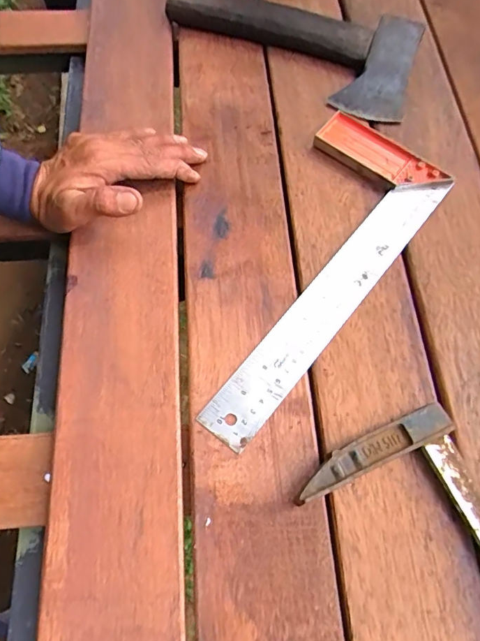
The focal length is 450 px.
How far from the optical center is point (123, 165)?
369mm

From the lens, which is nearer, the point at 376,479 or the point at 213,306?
the point at 376,479

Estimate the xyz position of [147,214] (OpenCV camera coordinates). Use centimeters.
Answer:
(-8.1, -9.1, 39.6)

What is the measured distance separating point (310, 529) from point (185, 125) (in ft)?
1.242

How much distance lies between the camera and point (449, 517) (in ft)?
0.947

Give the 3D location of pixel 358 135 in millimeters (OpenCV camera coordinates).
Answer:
(110, -170, 428)

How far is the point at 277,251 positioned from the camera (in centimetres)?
37.8

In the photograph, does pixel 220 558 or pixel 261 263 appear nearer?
pixel 220 558

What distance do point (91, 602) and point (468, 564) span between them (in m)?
0.238

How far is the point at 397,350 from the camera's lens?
0.341 m

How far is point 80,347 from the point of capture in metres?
0.336

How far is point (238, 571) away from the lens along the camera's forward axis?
0.273 meters

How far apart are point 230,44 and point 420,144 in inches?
8.87

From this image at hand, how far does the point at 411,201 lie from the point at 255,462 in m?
0.261

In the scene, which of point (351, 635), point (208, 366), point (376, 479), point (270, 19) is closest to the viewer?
point (351, 635)

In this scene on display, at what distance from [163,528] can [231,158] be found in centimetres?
32.0

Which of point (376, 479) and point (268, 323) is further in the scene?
point (268, 323)

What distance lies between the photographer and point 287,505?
291 millimetres

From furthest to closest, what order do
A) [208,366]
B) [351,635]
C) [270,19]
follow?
[270,19], [208,366], [351,635]

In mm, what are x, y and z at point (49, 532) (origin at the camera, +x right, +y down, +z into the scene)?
(-122, 136, 278)

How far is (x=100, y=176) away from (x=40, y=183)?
5.2cm

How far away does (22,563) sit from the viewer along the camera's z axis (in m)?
0.302

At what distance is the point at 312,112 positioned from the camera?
44.3 centimetres
